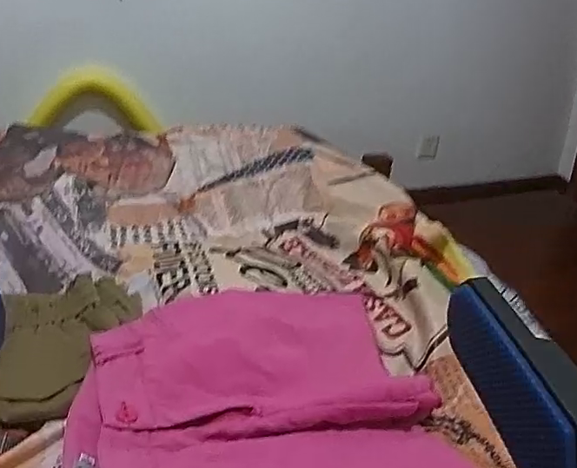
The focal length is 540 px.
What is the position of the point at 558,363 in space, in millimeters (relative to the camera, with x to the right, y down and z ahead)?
(50, 26, 88)

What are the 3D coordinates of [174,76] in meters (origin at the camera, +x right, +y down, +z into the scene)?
(-0.360, -0.494, 1.610)

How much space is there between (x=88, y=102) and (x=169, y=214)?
0.920m

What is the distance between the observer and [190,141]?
0.943m

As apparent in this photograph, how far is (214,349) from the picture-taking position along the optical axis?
504 mm

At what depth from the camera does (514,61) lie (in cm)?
204.4

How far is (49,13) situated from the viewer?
4.523 feet

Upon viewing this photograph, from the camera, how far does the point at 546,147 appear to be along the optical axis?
2.353 meters

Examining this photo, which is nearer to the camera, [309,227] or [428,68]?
[309,227]

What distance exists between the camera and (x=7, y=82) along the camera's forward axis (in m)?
1.435

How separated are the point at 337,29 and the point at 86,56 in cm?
83.9

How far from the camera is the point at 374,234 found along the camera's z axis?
729 millimetres

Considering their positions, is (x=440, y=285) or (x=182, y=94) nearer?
(x=440, y=285)

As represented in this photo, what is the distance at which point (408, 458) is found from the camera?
1.413ft

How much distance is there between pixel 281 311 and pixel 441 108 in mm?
1668

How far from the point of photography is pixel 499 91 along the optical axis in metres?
2.088

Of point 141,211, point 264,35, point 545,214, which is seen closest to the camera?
point 141,211

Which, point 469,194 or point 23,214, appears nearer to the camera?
point 23,214

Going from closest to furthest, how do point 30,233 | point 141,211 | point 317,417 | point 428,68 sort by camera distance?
point 317,417 < point 30,233 < point 141,211 < point 428,68

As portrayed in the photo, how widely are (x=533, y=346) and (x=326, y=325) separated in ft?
1.641

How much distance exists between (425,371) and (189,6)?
1.346 m

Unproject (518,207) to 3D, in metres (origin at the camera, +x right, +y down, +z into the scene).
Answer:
(1.035, -0.084, 2.254)

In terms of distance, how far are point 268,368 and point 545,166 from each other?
7.684 feet
